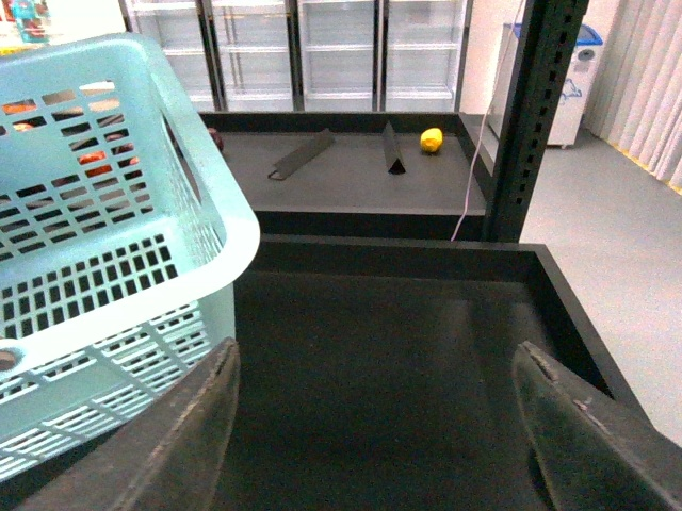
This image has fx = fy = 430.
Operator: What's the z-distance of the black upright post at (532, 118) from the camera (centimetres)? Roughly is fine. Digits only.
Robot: 65
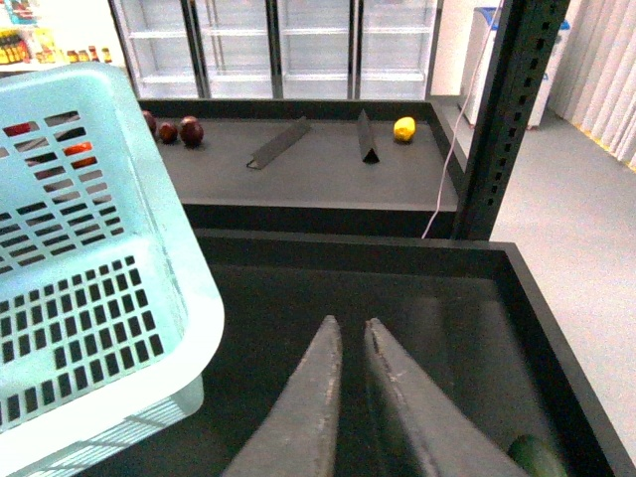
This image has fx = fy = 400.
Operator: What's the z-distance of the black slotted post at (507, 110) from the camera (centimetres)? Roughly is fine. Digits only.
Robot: 60
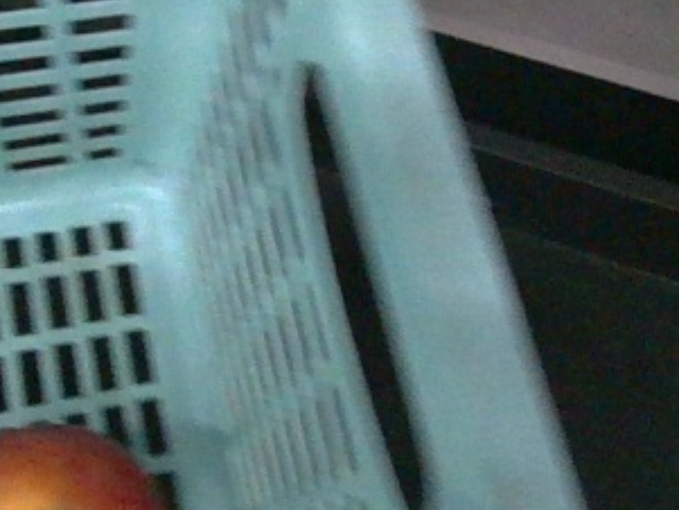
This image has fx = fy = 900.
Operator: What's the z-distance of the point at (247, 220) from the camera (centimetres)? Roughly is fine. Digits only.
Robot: 27
